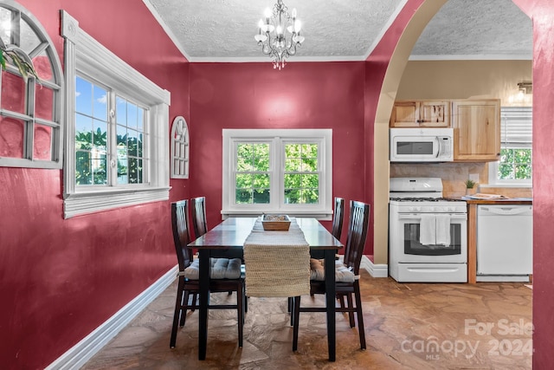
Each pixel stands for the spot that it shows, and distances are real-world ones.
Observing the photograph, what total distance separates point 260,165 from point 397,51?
2.17m

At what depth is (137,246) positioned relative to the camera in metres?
2.93

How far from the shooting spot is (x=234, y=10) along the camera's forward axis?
10.8ft

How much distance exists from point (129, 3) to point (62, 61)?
1160 mm

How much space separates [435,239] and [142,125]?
3383mm

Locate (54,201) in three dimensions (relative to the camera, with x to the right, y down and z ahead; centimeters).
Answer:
(-125, 9, 187)

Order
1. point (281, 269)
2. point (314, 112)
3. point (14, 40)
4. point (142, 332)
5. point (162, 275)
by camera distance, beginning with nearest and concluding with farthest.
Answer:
point (14, 40), point (281, 269), point (142, 332), point (162, 275), point (314, 112)

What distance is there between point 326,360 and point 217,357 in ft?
2.32

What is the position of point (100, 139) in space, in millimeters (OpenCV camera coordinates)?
(-1376, -358, 2596)

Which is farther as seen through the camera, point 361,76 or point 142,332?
point 361,76

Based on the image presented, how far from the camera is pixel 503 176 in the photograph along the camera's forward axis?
4453 millimetres

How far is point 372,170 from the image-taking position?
410 cm

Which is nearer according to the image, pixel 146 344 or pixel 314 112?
pixel 146 344

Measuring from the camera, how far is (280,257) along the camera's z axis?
2.01 metres

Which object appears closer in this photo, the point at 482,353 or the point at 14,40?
the point at 14,40

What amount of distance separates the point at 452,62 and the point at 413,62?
0.51 metres

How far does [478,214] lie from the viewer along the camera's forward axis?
3.75 m

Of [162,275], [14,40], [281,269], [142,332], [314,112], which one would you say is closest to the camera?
[14,40]

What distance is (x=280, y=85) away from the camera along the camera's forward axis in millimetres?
4461

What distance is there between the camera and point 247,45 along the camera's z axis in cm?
410

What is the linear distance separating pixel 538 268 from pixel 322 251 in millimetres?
1079

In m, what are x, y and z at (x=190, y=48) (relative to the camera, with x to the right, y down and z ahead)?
(-1.09, -1.72, 4.20)

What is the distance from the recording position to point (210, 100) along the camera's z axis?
4484 millimetres
